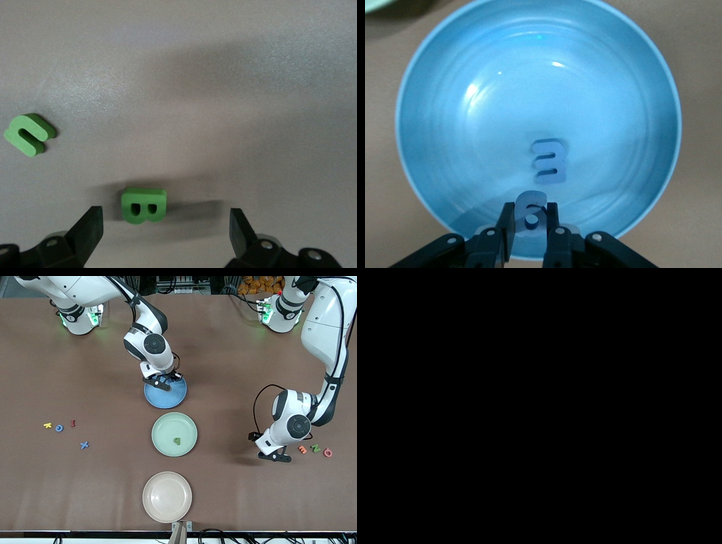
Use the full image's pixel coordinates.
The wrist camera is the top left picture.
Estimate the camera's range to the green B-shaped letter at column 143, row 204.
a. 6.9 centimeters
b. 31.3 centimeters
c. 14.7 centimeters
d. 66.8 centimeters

c

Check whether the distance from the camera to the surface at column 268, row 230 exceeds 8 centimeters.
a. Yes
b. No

a

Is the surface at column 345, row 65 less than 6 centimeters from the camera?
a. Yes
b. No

b

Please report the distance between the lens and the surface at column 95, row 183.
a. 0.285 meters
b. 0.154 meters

b

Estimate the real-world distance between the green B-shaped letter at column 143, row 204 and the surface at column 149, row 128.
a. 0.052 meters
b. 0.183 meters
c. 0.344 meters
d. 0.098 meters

a

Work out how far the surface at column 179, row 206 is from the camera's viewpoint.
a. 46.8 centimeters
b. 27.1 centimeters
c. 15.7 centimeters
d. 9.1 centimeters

c

